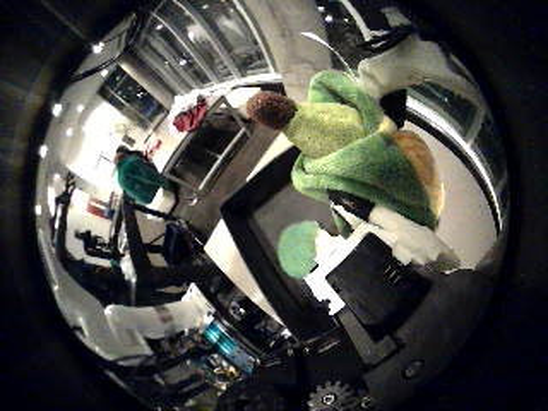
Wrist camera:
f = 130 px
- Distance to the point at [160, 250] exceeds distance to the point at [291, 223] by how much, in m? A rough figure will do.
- Approx. 0.6 metres
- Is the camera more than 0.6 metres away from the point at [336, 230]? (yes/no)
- No
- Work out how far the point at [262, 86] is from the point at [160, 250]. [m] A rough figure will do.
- Approx. 2.6 metres
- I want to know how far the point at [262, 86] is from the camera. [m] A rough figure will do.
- Approx. 1.6 metres
